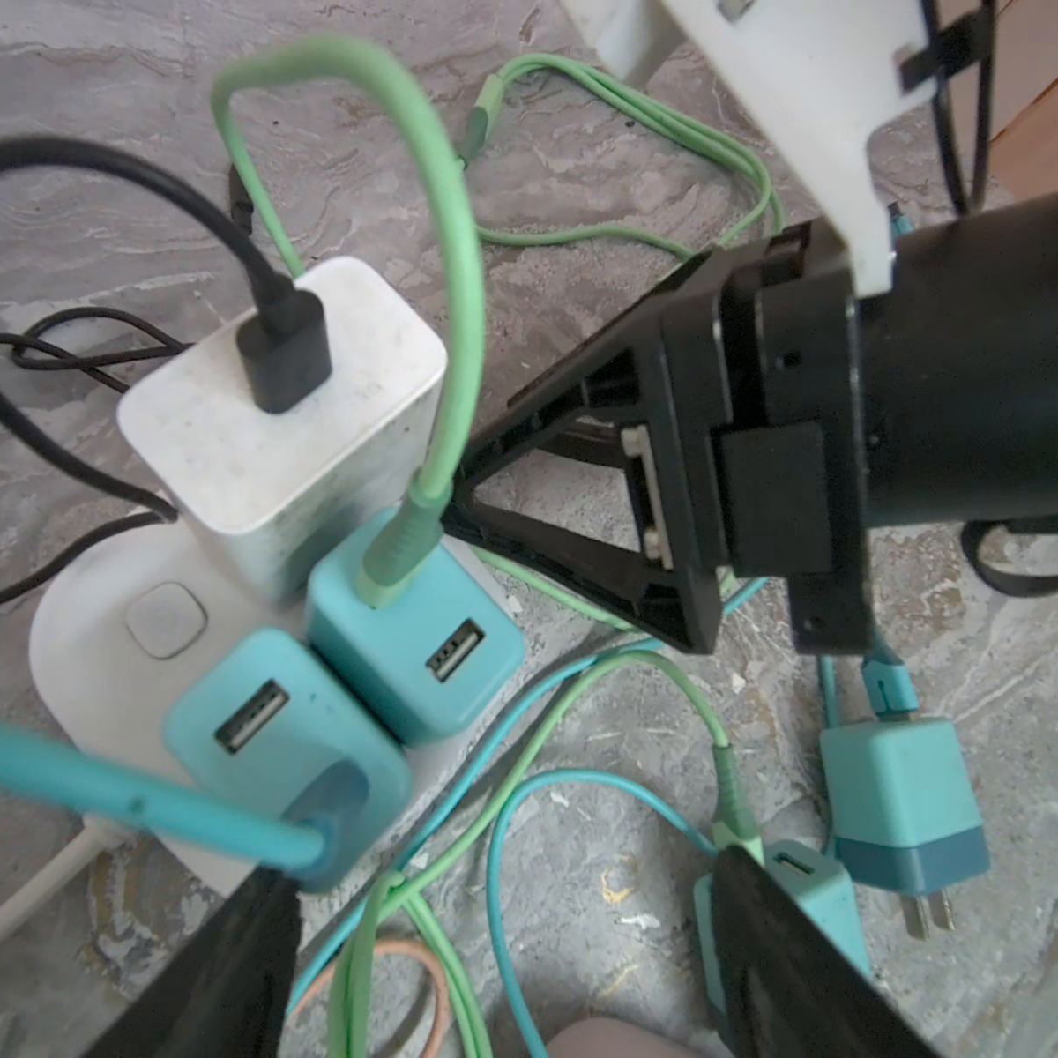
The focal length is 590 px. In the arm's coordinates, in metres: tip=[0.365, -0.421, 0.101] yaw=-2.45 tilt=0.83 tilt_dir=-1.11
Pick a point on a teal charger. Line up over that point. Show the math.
Teal charger: at (270, 733)
Going straight down, the gripper lands at: (429, 829)
Gap right in the picture ≈ -0.038 m
Gap up in the picture ≈ 0.022 m
Picture right, in the arm's axes = (cos(yaw), sin(yaw)) = (cos(-2.45), sin(-2.45)) = (-0.770, -0.638)
Picture up, in the arm's axes = (-sin(yaw), cos(yaw)) = (0.638, -0.770)
Move = gap right × picture right + gap up × picture up = -0.038 × (-0.770, -0.638) + 0.022 × (0.638, -0.770) = (0.043, 0.007) m
Goal = tip + move = (0.365, -0.421) + (0.043, 0.007) = (0.408, -0.414) m
Distance to move = √(0.043² + 0.007²) = 0.044 m
Lined up before moving (within 0.02 m)? 0.044 ≥ 0.02, so no
